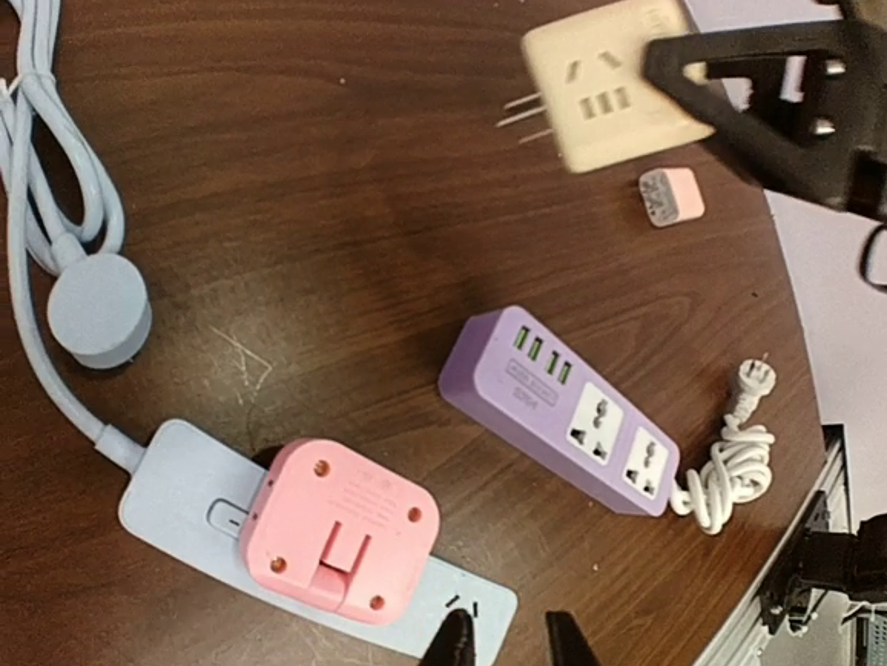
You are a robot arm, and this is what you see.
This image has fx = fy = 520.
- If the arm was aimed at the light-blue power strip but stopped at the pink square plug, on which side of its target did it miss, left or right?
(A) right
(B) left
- A
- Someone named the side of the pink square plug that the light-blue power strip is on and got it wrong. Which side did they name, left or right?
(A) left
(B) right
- B
